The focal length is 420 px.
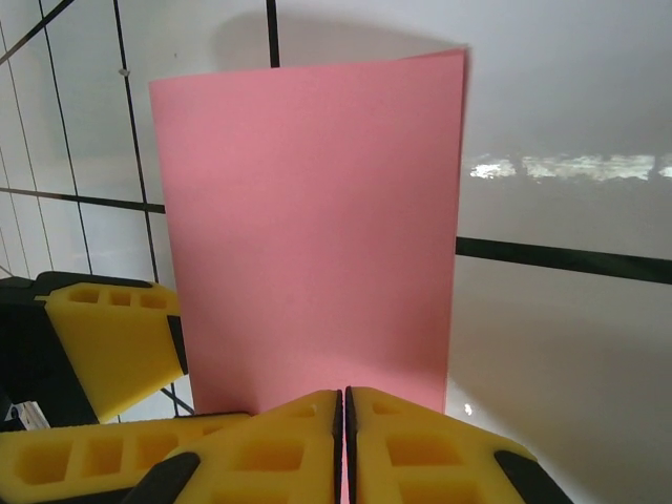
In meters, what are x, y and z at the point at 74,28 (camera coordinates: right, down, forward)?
(-0.132, -0.115, 0.207)

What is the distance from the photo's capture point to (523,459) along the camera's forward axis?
0.06 metres

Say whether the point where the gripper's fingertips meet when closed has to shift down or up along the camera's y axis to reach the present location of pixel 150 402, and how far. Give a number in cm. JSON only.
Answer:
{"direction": "down", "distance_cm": 5.2}

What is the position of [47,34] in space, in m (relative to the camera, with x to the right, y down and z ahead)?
(-0.163, -0.126, 0.233)

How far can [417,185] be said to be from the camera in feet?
0.30

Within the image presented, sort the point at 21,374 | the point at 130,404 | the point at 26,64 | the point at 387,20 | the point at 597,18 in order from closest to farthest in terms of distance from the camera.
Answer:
the point at 597,18 → the point at 387,20 → the point at 21,374 → the point at 130,404 → the point at 26,64

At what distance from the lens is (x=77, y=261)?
28.8cm

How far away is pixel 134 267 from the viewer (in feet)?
0.71

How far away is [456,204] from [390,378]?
49 millimetres

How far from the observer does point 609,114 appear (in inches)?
2.60

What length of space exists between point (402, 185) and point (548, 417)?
57 mm

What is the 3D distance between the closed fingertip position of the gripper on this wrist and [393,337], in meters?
0.02

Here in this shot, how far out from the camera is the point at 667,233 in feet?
0.21

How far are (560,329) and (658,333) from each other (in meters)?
0.01

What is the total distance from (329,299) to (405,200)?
35 mm

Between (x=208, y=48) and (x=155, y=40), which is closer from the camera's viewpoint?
(x=208, y=48)

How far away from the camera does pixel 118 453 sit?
0.324 feet

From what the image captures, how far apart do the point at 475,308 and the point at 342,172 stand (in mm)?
44

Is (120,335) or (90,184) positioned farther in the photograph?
(90,184)

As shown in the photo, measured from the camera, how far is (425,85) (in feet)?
0.28

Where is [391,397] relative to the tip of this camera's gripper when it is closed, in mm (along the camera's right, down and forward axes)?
(9, -7, -11)

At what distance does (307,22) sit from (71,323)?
0.12 m

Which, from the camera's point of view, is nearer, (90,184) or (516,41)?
(516,41)

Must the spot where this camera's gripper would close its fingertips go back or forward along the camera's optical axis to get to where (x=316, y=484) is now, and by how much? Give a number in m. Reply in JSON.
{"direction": "back", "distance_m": 0.037}

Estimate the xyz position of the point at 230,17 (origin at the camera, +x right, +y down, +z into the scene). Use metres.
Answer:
(-0.032, -0.072, 0.124)

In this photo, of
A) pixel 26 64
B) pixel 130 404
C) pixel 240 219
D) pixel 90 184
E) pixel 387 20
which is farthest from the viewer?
pixel 26 64

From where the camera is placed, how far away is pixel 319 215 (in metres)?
0.11
